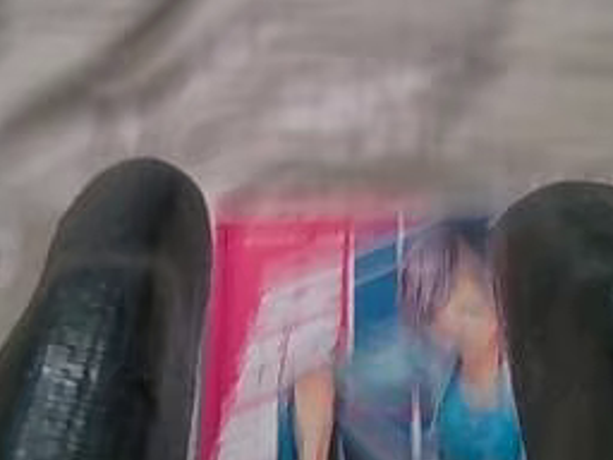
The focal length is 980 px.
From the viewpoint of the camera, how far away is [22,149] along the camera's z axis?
1.285 feet

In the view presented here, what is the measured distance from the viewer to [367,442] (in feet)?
1.032

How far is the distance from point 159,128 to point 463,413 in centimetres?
17.1

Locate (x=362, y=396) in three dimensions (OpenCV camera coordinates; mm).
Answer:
(18, 55, 324)

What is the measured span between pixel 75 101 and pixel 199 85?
53mm

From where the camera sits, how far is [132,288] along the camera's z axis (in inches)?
2.82

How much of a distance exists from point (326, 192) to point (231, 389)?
0.293 ft

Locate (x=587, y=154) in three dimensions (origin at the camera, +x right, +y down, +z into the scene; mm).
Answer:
(111, -30, 383)

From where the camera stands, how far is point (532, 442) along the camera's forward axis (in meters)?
0.092

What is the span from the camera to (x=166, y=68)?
414mm

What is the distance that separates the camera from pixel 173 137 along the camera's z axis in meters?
0.395

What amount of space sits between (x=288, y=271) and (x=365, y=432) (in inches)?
2.71

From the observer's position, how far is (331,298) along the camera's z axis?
13.70 inches

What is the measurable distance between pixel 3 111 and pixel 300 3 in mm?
138

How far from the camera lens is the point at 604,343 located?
0.073 meters

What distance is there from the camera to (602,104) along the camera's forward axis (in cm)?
39.6

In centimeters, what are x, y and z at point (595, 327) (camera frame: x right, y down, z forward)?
(2.2, 0.7, 7.5)
